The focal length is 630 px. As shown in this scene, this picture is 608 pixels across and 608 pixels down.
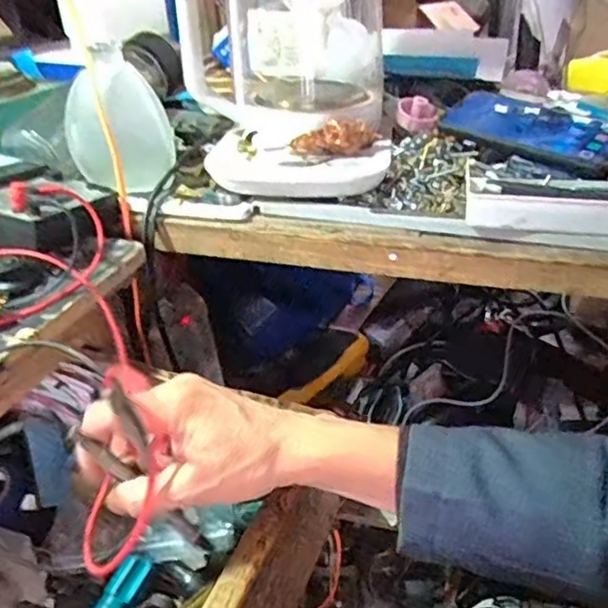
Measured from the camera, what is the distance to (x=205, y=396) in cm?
39.3

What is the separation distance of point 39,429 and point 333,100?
0.398 metres

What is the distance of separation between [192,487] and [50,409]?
10.15 inches

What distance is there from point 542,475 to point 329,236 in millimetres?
263

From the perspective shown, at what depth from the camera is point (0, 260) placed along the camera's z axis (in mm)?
511

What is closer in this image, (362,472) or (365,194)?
(362,472)

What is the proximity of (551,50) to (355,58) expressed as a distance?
220.2cm

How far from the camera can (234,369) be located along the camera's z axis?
92.4cm

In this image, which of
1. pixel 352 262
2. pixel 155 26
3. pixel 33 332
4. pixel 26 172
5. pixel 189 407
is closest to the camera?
pixel 189 407

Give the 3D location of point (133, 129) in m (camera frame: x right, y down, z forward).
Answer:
(-0.154, -0.159, 0.604)

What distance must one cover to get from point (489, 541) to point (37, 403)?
40.5 cm

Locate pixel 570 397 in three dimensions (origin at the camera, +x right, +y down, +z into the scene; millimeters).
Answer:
(322, 113, 735)

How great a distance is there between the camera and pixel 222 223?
22.49 inches

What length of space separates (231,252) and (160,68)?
25.6cm

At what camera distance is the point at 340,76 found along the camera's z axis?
0.708 m

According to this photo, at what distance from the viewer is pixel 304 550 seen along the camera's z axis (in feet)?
3.291

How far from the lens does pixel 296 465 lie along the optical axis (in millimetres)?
385

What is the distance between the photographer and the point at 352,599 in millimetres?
935

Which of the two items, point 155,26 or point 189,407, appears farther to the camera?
point 155,26

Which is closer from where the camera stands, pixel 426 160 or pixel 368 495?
pixel 368 495

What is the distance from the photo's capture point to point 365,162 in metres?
0.573

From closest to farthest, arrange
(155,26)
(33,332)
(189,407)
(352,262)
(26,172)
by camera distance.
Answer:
(189,407)
(33,332)
(352,262)
(26,172)
(155,26)

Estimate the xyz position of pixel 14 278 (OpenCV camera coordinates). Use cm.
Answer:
(-22.2, -1.9, 51.5)
